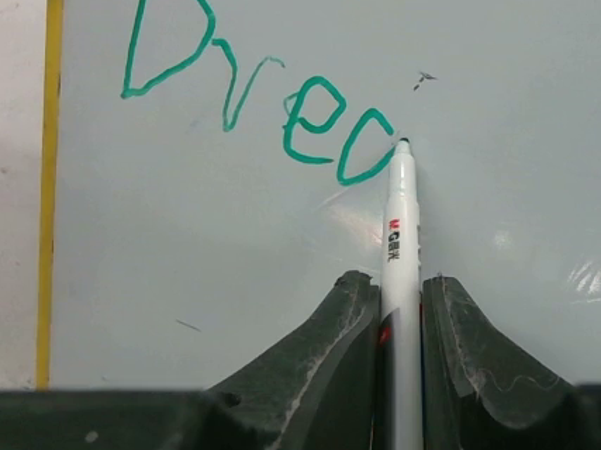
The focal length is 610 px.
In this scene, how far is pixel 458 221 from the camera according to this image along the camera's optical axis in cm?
19.7

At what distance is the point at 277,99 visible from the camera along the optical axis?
210mm

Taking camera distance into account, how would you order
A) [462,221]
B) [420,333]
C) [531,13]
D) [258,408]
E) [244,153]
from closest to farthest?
[258,408], [420,333], [531,13], [462,221], [244,153]

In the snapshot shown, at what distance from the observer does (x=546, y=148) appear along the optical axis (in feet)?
0.582

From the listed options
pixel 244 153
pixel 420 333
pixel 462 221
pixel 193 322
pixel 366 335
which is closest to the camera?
pixel 366 335

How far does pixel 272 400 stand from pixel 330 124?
5.60 inches

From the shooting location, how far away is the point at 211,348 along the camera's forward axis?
25.7 centimetres

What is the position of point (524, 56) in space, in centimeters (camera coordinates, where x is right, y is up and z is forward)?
(6.6, 5.0, 17.2)

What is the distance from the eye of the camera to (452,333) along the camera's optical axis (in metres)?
0.097

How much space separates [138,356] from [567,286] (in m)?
0.179

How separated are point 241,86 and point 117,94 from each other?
0.166ft

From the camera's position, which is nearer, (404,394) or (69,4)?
(404,394)

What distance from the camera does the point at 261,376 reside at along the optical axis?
0.277 feet

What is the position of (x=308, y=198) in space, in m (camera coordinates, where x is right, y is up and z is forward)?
(0.004, 0.009, 0.217)

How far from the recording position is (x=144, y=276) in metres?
0.258

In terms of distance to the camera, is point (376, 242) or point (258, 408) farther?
point (376, 242)

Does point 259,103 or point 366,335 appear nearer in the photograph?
point 366,335

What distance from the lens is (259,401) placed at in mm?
74

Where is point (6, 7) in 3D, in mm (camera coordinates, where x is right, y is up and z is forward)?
(-225, 170, 519)

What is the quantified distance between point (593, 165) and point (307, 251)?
0.103m

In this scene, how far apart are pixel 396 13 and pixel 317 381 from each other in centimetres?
13.7

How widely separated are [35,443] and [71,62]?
22.8cm

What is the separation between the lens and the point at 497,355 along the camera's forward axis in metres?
0.087
